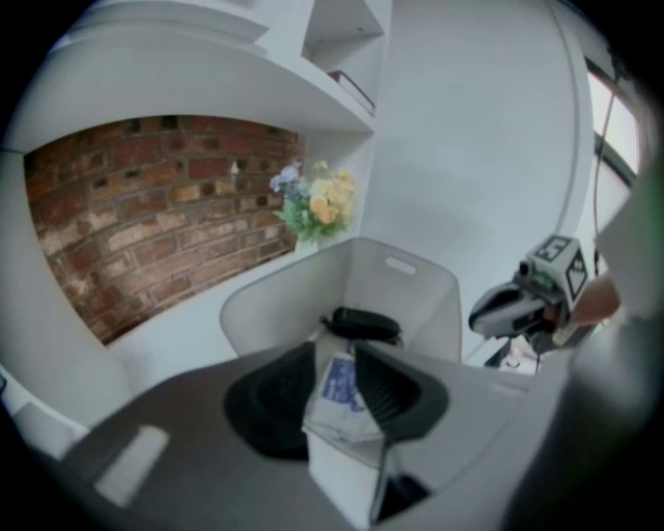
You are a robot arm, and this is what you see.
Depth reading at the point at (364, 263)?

Estimated at 41.6 cm.

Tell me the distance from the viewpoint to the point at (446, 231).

It's about 40.3 cm away.

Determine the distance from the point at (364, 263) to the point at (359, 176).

Approximately 24.3 cm.

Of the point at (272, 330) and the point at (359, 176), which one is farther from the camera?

The point at (359, 176) is farther.

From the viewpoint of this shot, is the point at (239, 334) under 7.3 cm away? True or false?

False.

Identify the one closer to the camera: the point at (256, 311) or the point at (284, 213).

The point at (256, 311) is closest.

